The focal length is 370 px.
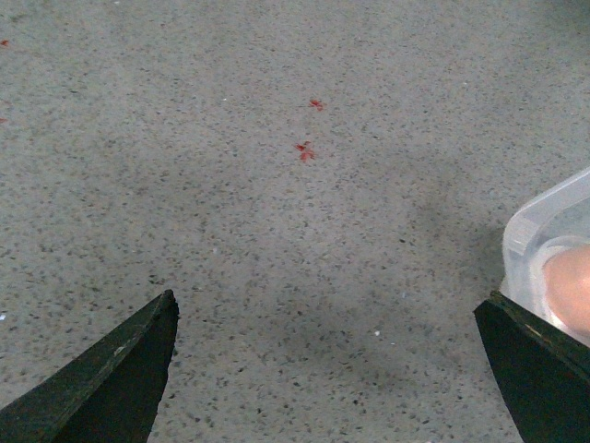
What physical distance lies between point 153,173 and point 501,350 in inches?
8.13

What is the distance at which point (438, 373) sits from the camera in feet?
0.587

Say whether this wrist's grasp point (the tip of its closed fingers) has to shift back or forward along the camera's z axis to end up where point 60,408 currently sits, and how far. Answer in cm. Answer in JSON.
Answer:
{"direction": "back", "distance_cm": 4.2}

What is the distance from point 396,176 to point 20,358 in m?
0.228

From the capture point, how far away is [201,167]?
0.234 meters

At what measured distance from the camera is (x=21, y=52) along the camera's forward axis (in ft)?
0.922

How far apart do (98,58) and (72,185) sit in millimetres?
123

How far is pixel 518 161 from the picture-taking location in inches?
10.13

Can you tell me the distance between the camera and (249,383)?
17.1cm

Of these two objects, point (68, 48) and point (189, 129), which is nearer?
point (189, 129)

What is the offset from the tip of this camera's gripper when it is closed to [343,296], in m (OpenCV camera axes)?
(0.017, 0.016, 0.094)

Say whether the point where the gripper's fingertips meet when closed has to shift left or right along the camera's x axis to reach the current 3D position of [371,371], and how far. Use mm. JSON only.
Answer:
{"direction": "right", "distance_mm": 28}

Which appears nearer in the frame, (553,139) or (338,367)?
(338,367)

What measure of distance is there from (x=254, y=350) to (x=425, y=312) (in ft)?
0.299

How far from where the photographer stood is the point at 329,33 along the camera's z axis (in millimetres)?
322

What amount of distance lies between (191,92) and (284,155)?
0.090m

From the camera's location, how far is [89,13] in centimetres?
31.3

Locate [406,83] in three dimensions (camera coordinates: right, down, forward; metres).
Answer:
(0.089, -0.115, 0.293)

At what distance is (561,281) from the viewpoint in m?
0.157

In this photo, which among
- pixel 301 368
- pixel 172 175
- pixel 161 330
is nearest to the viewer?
pixel 161 330

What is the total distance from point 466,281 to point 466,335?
31mm

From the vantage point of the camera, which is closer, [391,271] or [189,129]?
[391,271]

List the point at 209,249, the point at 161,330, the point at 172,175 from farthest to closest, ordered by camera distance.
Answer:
the point at 172,175 → the point at 209,249 → the point at 161,330

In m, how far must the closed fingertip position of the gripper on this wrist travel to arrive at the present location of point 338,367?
0.090

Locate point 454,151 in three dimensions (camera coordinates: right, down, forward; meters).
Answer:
(0.113, -0.053, 0.257)

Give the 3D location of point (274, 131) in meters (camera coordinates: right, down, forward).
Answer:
(-0.014, -0.066, 0.255)

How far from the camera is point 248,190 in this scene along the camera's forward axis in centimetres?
22.8
